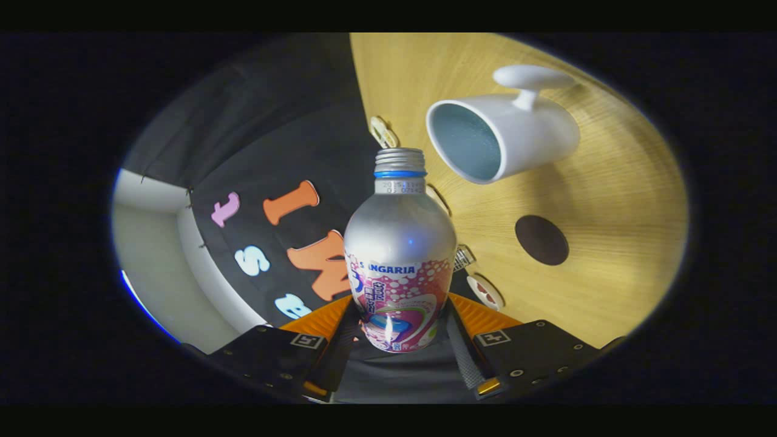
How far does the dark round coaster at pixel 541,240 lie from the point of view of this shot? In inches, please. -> 7.9
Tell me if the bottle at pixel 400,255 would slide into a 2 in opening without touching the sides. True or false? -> false
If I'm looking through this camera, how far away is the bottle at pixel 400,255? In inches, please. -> 3.6
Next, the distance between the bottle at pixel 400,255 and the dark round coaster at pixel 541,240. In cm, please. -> 21.3
